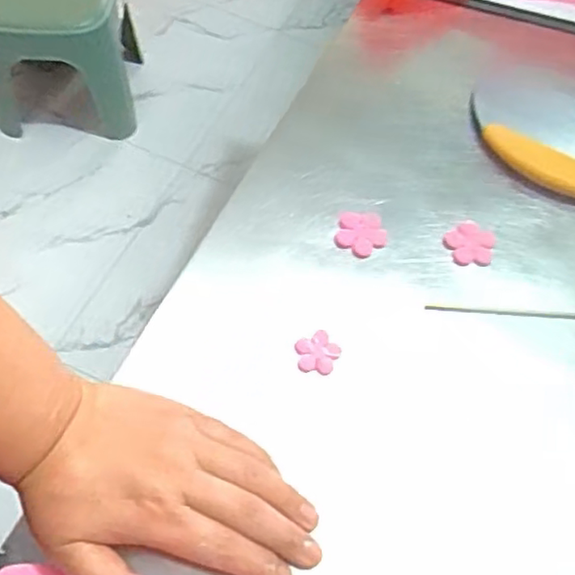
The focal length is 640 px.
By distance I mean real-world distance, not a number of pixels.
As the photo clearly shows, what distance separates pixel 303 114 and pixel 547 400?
27.9cm

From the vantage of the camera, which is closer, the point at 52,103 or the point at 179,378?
the point at 179,378

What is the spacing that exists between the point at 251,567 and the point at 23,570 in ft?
0.376

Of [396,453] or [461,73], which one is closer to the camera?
[396,453]

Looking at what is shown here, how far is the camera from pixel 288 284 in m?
0.420

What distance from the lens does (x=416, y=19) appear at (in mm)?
549

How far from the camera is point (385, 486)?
1.359ft

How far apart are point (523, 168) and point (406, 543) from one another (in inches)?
10.85

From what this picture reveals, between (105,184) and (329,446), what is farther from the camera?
(105,184)

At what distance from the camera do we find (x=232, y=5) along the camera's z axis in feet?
5.961

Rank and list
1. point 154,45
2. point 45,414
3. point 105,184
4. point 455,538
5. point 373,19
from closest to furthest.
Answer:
point 45,414
point 455,538
point 373,19
point 105,184
point 154,45

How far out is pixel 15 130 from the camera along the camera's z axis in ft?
4.968

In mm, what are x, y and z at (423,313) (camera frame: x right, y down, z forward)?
(88, 17, 410)

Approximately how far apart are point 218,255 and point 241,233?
0.87 inches

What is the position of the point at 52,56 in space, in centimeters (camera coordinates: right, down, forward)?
(-46.7, -46.0, 126.9)

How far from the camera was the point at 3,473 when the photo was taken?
0.979 ft

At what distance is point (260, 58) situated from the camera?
1711mm

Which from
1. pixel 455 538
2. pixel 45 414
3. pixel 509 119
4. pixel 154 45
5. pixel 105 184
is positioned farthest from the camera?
pixel 154 45

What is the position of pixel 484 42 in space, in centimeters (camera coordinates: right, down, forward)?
(16.8, -20.9, 54.0)

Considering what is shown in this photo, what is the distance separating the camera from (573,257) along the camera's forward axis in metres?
0.432

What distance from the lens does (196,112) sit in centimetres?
156.9

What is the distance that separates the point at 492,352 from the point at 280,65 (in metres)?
1.407

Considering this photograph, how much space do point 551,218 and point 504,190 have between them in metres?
0.038
